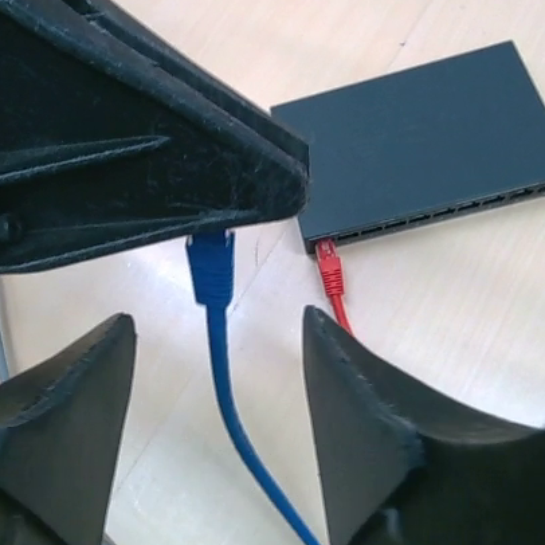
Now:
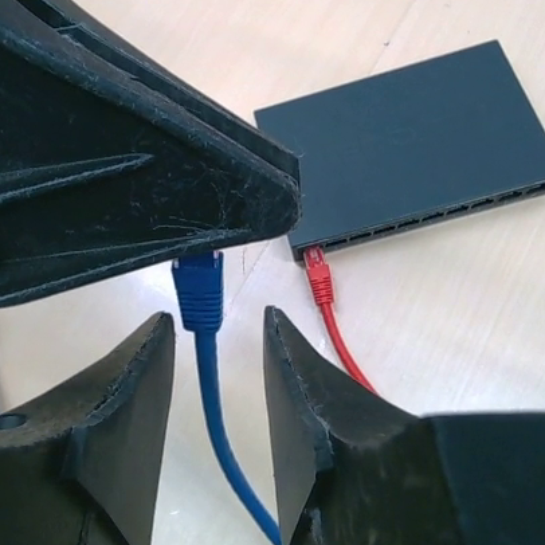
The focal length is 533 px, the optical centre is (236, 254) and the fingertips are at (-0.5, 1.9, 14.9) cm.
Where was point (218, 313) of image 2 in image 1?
[229, 290]
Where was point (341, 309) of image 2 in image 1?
[351, 301]
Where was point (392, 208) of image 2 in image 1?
[404, 203]
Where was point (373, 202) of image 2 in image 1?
[385, 196]
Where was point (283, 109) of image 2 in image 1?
[300, 105]
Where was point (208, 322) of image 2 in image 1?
[220, 297]
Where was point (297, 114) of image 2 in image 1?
[313, 110]
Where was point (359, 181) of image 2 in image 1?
[371, 176]
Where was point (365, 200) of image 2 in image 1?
[377, 195]
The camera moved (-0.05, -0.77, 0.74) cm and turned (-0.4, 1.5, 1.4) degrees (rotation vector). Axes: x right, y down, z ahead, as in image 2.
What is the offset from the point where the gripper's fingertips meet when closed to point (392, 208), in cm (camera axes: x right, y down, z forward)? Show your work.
Match in image 1: (404, 203)
Lens distortion: small
Without the rotation = (404, 203) rotated by (0.4, -1.5, -1.4) degrees = (388, 196)
Parallax in y = 196 - 208 = -12 px
Pixels from centre = 196 - 254 = -58 px
Depth = (focal length × move down - pixels from centre × move ahead) / parallax = (533 × (-0.77) - (-58) × 0.74) / (-12) = (-410.41 - (-42.92)) / (-12) = -367.49 / (-12) = 30.6 cm
Right of the camera = (x - centre x) × depth / focal length = (392 - 236) × 30.6 / 533 = 9.0 cm
Down from the camera = (y - centre y) × depth / focal length = (208 - 254) × 30.6 / 533 = -2.6 cm
Offset = (right, down, depth) - fingertips = (9.0, -2.6, 30.6) - (-0.5, 1.9, 14.9) = (9.5, -4.5, 15.7) cm
Between the fingers? no
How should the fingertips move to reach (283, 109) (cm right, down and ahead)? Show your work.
Match in image 1: (300, 105)
Lens distortion: small
Without the rotation = (300, 105) rotated by (0.4, -1.5, -1.4) degrees = (282, 100)
Parallax in y = 100 - 109 = -9 px, too small to triangulate
Estimated depth ≈ 33.9 cm
Right of the camera = (x - centre x) × depth / focal length = (283 - 236) × 33.9 / 533 = 3.0 cm
Down from the camera = (y - centre y) × depth / focal length = (109 - 254) × 33.9 / 533 = -9.2 cm
Offset = (right, down, depth) - fingertips = (3.0, -9.2, 33.9) - (-0.5, 1.9, 14.9) = (3.5, -11.1, 19.0) cm
Between the fingers? no
